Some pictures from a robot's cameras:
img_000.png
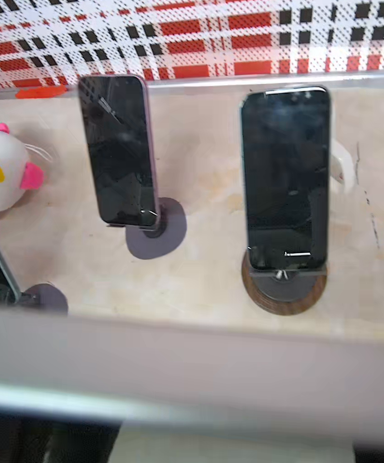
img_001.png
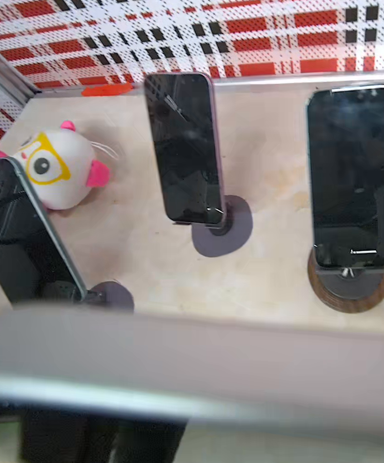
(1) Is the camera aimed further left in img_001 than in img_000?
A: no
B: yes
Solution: B
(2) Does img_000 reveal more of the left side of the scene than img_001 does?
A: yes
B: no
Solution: B
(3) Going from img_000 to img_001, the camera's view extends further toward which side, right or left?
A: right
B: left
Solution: B
